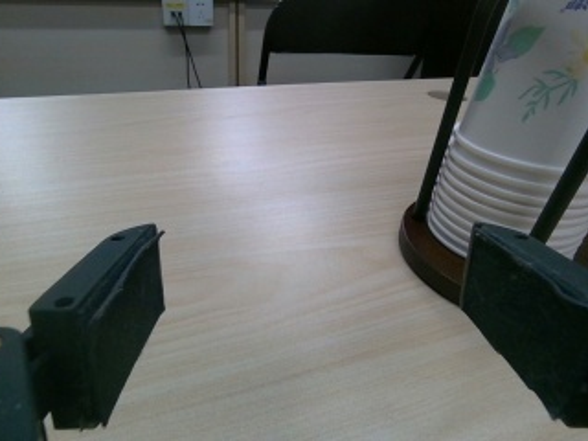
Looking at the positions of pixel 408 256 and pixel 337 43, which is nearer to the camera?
pixel 408 256

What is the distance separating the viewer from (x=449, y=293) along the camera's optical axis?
0.191m

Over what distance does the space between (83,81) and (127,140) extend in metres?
1.250

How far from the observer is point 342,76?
5.263 feet

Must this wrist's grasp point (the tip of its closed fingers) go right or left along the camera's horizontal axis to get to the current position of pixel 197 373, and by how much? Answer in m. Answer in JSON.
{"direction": "left", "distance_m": 0.041}

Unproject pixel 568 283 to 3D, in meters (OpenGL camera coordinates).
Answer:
(0.049, -0.011, -0.073)

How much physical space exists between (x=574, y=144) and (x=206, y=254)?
0.563ft

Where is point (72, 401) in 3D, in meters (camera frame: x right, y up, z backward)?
(-0.036, -0.029, -0.063)

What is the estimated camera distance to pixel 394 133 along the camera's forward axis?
0.385 meters

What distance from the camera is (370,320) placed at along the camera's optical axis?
18.0 cm

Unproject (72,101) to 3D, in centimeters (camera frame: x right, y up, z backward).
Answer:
(-23.7, 12.7, -41.4)

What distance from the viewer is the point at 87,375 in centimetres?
6.2

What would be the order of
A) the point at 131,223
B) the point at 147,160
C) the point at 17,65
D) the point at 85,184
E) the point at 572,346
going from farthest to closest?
the point at 17,65, the point at 147,160, the point at 85,184, the point at 131,223, the point at 572,346

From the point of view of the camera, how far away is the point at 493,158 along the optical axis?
0.176m

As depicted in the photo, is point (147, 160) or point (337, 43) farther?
point (337, 43)

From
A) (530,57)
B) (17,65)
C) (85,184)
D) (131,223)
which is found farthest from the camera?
(17,65)

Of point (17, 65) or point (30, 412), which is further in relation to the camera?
point (17, 65)

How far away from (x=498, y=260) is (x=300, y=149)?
26.0 cm

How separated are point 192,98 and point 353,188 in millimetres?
251

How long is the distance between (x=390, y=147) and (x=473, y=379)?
0.234 m

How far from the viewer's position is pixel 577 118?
15.7 cm

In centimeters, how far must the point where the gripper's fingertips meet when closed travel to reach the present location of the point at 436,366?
8.8

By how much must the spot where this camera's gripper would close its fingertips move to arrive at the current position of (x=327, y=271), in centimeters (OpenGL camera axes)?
(1.4, -1.9, -9.4)

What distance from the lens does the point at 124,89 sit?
1.415 m

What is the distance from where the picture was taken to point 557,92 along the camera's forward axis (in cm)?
15.6

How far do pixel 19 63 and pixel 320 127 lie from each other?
1346mm

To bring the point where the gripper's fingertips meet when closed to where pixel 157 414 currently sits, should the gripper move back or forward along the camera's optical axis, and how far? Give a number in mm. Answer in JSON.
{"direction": "forward", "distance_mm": 21}
